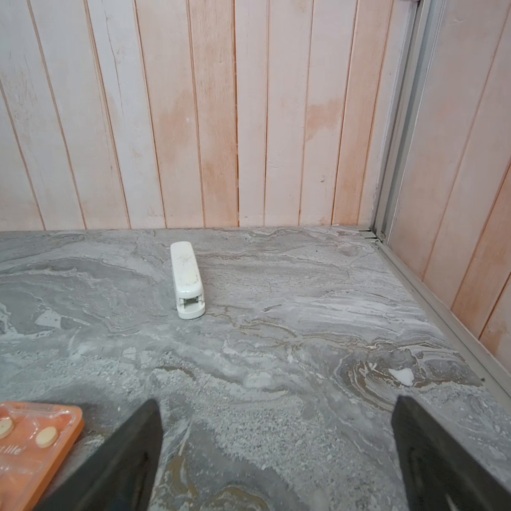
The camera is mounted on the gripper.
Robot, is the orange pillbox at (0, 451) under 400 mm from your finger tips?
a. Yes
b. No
a.
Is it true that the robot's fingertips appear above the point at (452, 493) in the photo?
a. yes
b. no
a.
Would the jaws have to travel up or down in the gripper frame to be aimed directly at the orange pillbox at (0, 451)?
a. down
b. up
a.
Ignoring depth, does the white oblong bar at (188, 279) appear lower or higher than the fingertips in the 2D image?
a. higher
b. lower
a.
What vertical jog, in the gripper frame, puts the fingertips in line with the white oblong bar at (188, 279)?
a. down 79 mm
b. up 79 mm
a.
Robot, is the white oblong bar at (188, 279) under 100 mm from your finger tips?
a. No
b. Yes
a.
